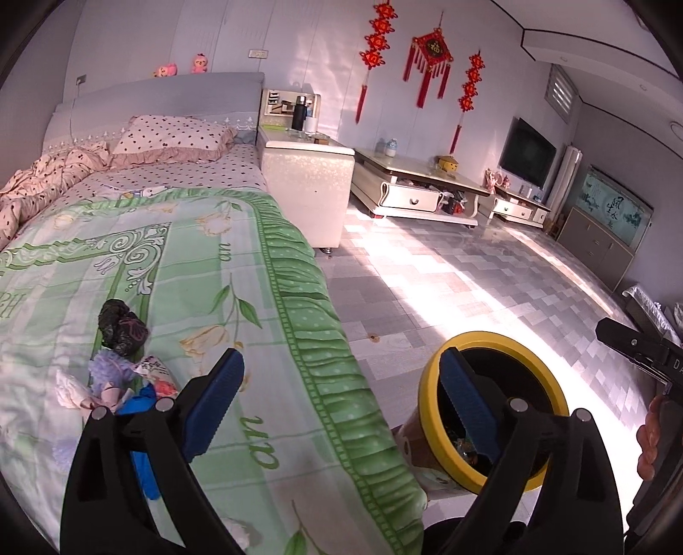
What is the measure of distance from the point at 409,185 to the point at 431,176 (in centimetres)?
21.5

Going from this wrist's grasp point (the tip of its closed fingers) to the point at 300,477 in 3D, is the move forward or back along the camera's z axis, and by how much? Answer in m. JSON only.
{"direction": "forward", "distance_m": 0.064}

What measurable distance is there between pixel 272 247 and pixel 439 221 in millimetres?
2307

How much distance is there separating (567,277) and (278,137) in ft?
10.962

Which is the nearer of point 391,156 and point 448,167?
point 391,156

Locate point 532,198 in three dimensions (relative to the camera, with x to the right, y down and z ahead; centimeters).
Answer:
(330.8, -137.5, 356.1)

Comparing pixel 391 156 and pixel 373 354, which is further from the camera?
pixel 391 156

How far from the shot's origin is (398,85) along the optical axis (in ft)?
6.594

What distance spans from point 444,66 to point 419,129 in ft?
2.738

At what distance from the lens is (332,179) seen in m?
1.247

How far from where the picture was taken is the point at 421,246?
74.81 inches

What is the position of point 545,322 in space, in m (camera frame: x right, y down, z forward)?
(1.437, 0.322, 1.430)

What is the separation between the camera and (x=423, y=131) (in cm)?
240.8

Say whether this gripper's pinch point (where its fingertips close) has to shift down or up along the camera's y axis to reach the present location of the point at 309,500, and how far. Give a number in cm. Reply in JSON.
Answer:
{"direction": "down", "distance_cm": 17.2}

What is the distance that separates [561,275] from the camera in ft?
7.483

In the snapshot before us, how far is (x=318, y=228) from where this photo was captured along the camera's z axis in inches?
54.41

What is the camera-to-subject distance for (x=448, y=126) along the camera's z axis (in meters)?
2.441

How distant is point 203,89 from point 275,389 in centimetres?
207.1

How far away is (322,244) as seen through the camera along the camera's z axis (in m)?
1.461

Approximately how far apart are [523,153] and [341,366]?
433.2cm

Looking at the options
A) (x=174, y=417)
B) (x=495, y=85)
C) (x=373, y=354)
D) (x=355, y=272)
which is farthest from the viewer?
(x=495, y=85)

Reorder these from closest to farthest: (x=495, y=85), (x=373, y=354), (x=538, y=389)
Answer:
(x=538, y=389)
(x=373, y=354)
(x=495, y=85)

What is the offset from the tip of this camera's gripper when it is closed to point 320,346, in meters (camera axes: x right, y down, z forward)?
(-0.030, 0.060, 0.222)

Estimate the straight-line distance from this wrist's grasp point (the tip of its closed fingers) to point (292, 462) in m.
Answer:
0.172

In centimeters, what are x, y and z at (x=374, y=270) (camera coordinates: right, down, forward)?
(18.2, -4.3, 149.5)

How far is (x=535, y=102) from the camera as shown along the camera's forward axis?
8.087ft

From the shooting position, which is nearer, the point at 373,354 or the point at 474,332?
the point at 474,332
